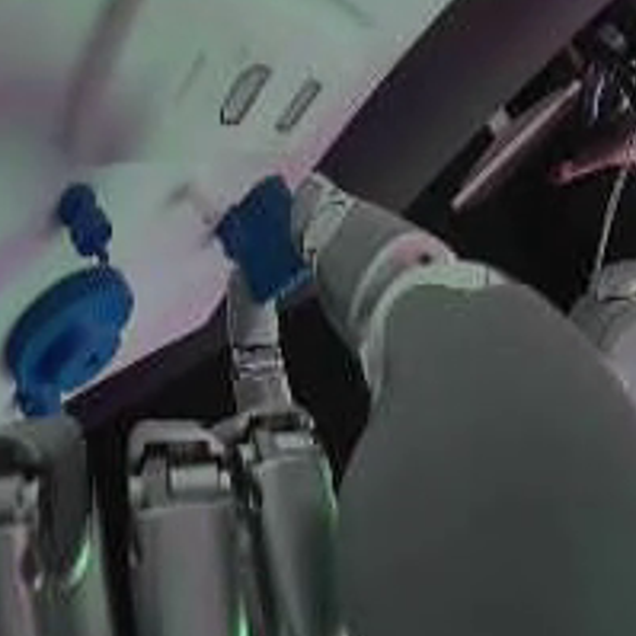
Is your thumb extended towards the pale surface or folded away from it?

Your thumb is extended towards the pale surface.

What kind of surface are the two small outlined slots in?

A pale, whitish surface.

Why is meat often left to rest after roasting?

Resting lets the juices settle back into the meat, so less is lost when it is cut.

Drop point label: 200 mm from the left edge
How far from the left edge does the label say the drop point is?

The label says the drop point is 200 mm from the left edge.

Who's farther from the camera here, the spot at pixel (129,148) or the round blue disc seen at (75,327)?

The round blue disc seen at (75,327)

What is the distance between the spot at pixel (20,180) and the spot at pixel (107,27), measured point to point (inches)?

Approx. 1.7 in

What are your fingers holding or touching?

A small blue piece.

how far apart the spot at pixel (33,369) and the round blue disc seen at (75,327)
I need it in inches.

Approx. 1.0 in

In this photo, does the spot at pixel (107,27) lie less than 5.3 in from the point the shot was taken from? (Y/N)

Y

